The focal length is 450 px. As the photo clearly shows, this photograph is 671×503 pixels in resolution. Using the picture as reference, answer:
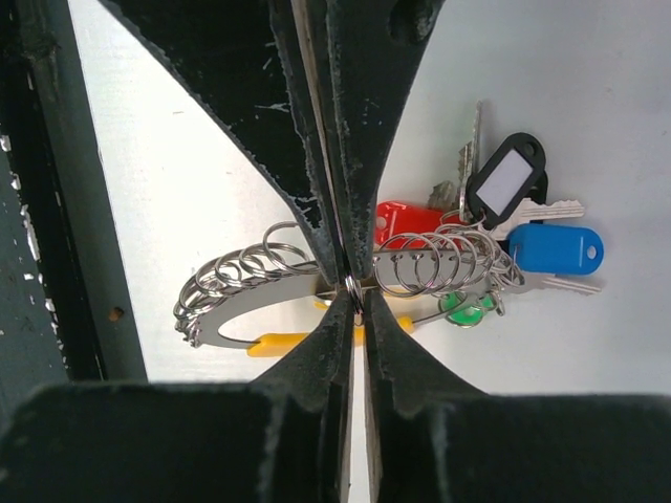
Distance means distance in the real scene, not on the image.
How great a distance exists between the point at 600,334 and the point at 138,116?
24.8 cm

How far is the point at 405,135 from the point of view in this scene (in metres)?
0.20

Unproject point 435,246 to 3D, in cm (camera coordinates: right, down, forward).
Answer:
(3.6, -0.2, 16.0)

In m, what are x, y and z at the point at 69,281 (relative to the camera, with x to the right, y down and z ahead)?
(-0.140, 0.016, 0.247)

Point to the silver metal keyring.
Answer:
(231, 304)

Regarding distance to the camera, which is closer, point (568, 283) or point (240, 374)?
point (568, 283)

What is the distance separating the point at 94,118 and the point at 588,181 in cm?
22.9

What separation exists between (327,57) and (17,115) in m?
0.22

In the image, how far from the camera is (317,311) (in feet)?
0.76

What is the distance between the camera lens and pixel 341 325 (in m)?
0.11

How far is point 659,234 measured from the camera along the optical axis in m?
0.20

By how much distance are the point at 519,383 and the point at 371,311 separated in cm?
15.3

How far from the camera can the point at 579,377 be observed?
230 millimetres

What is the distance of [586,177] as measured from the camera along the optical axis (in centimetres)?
20.0

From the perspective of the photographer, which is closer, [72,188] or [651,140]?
[651,140]

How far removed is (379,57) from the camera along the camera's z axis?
2.55 inches

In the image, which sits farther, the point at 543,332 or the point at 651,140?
the point at 543,332

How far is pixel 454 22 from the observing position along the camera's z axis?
0.19 meters
